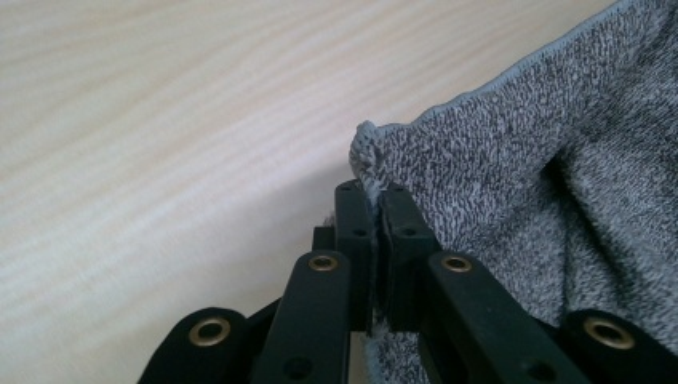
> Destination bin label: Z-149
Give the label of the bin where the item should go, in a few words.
Bin Z-149
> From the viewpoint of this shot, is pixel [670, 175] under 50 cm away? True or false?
true
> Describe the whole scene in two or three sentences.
A black gripper with brass-coloured fittings is pinching the edge of a speckled grey cloth near its corner. The cloth lies with some folds on the right side of a pale, wood-grained surface. The left side of the surface is clear.
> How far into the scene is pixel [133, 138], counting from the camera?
16.1 cm
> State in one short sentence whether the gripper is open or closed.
The gripper is closed on the fabric.
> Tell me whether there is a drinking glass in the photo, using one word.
No
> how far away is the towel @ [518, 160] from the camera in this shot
15.0 cm
